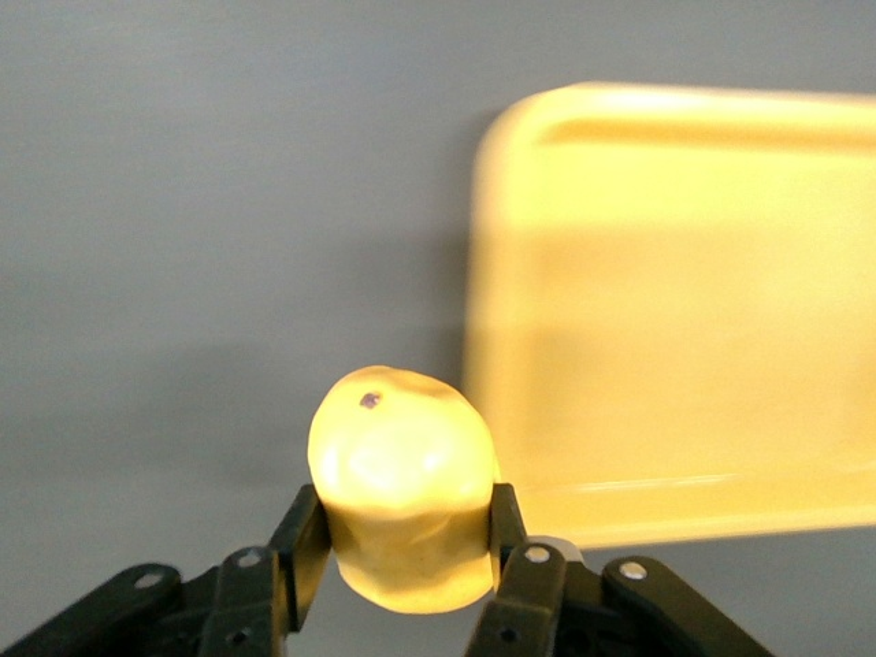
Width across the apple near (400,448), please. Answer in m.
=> 0.047
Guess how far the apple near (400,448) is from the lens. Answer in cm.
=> 13.4
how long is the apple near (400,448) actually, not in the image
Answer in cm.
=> 7.1
